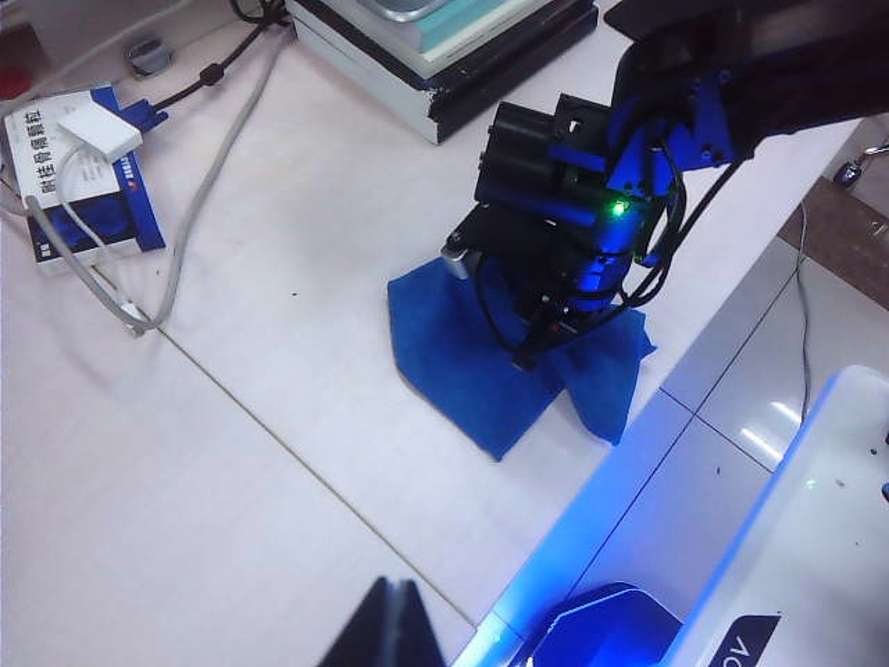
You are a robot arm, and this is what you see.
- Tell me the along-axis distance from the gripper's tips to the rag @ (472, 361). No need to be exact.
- 15 inches
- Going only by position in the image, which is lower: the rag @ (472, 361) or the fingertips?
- The fingertips
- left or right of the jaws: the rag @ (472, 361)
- Right
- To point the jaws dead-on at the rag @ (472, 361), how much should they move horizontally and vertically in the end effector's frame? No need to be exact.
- Right: 1 inch and down: 8 inches
